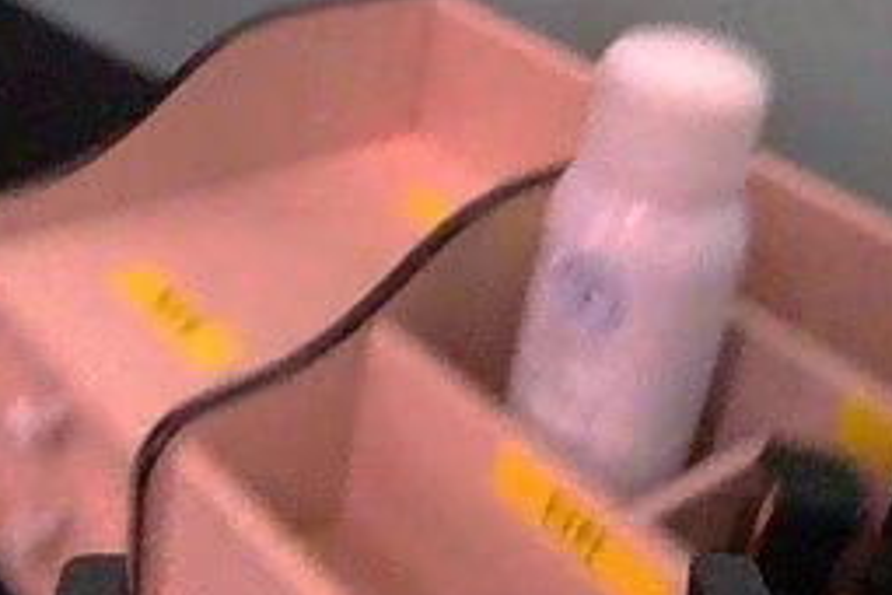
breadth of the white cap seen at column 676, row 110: 1.3 inches
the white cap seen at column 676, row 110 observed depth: 10.8 inches
